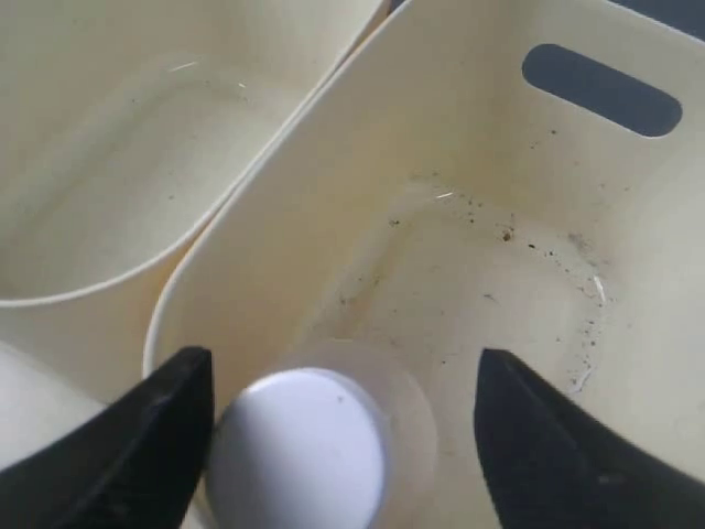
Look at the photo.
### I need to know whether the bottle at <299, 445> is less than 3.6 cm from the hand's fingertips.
yes

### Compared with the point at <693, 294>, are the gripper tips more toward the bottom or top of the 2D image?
bottom

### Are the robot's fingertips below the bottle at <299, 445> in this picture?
no

